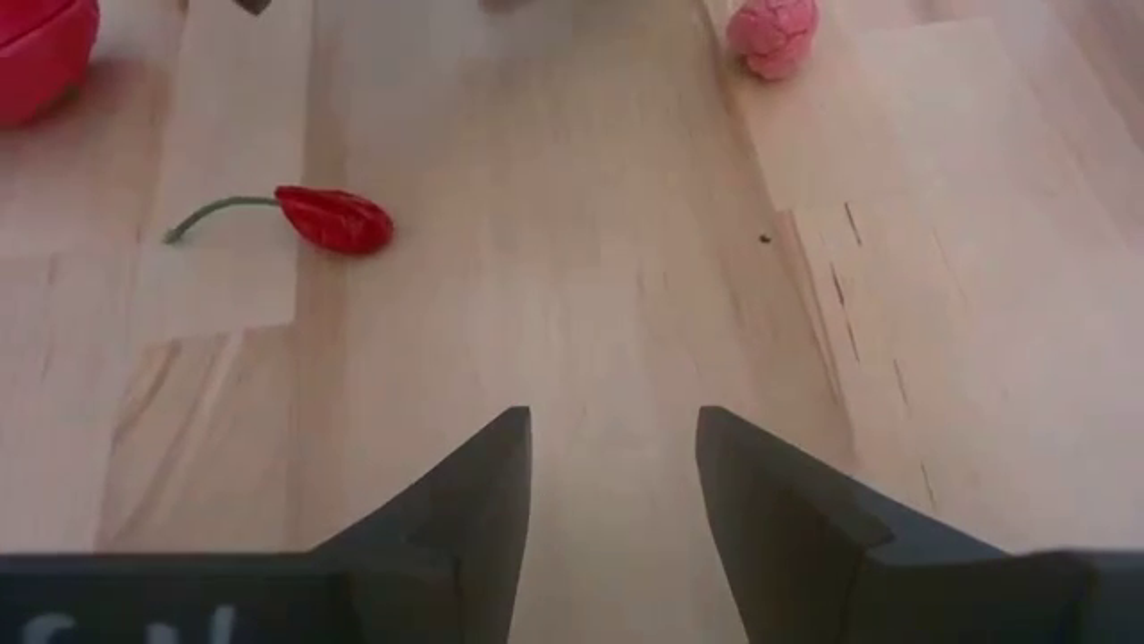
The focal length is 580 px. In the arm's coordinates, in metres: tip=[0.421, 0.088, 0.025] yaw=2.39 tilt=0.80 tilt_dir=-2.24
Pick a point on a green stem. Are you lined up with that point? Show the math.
Green stem: at (227, 203)
Going straight down, the gripper lands at: (623, 461)
Gap right in the image ~ -0.116 m
Gap up in the image ~ 0.078 m
Image right, in the arm's axes = (cos(yaw), sin(yaw)) = (cos(2.39), sin(2.39)) = (-0.731, 0.683)
Image up, in the arm's axes = (-sin(yaw), cos(yaw)) = (-0.683, -0.731)
Move = gap right * image right + gap up * image up = -0.116 * (-0.731, 0.683) + 0.078 * (-0.683, -0.731) = (0.032, -0.136) m
New position = tip + move = (0.421, 0.088) + (0.032, -0.136) = (0.453, -0.048) m
Distance to move = sqrt(0.032**2 + (-0.136)**2) = 0.140 m
Lined up (within 0.02 m)? 0.140 >= 0.02, so no
